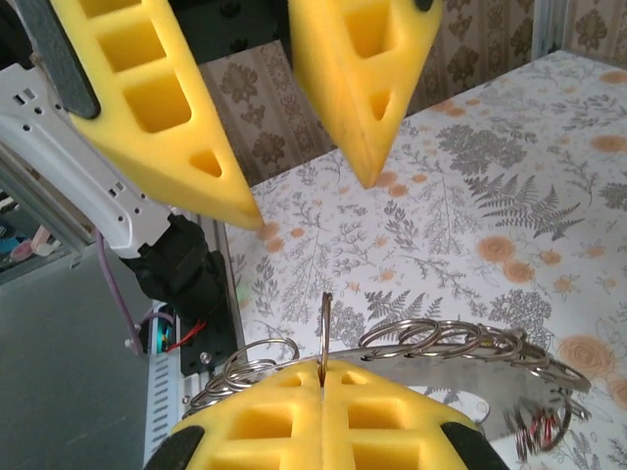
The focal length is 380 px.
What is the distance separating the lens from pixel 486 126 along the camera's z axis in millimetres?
625

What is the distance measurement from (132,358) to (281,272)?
0.229 meters

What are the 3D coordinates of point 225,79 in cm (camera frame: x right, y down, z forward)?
(-15.6, -26.8, 65.8)

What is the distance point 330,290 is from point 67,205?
1.829ft

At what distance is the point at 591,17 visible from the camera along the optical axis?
2.234ft

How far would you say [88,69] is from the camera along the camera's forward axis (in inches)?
2.80

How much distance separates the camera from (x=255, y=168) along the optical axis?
780mm

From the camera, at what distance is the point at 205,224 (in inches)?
26.12

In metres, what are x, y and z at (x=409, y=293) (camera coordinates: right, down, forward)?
(0.109, 0.068, 0.446)

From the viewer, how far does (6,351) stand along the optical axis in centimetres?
60.1

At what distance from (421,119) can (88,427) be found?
686 mm

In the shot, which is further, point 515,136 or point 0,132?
point 515,136

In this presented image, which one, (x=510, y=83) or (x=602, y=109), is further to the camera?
(x=510, y=83)

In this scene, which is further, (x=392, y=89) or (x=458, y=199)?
(x=458, y=199)

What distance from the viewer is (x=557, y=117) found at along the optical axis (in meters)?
0.585

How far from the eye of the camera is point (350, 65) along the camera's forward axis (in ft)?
0.257

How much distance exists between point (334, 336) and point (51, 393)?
397 mm
